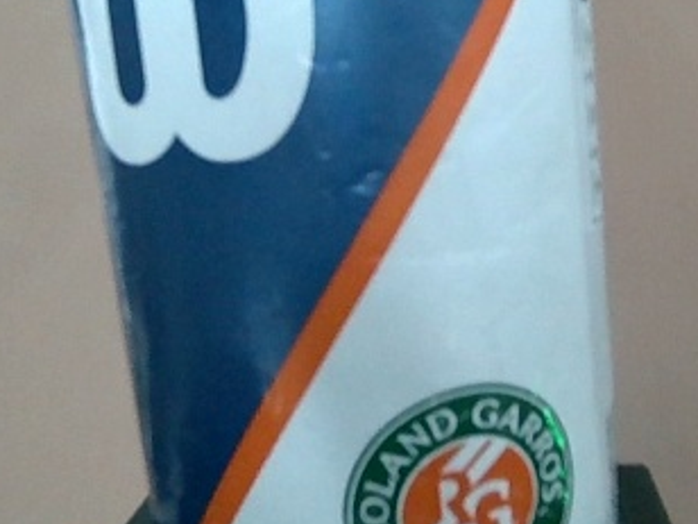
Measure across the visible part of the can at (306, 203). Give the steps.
Real span: about 6.3 cm
Opposite edges: (108, 214), (597, 187)
Apparent span = sqrt((597 - 108)^2 + (214 - 187)^2) = 490 px
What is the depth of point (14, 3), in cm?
62.2
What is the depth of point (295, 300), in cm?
10.1
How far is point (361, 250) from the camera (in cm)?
10.0
